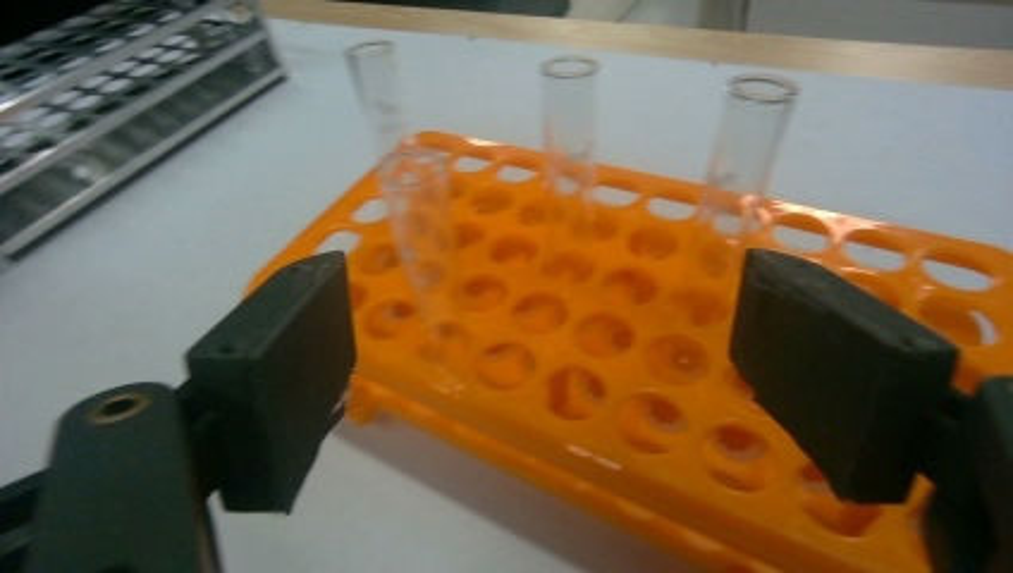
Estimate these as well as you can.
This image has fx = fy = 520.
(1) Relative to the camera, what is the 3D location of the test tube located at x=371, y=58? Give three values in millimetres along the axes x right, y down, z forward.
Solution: (-44, -74, 169)
